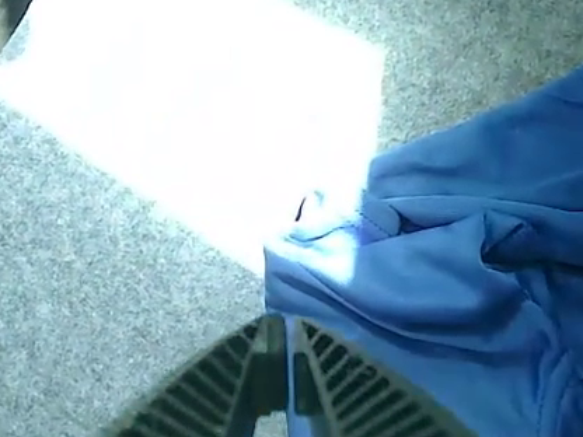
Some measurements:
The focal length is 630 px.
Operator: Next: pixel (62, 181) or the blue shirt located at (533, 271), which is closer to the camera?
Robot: the blue shirt located at (533, 271)
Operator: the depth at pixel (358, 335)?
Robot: approximately 27.9cm
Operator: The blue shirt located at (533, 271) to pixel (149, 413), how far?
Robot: approximately 21.2cm
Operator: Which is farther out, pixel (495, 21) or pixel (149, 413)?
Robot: pixel (495, 21)
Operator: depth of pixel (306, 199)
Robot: approximately 31.4cm
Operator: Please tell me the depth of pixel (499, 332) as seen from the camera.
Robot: approximately 26.1cm
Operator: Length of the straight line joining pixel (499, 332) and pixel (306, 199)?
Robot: approximately 11.2cm
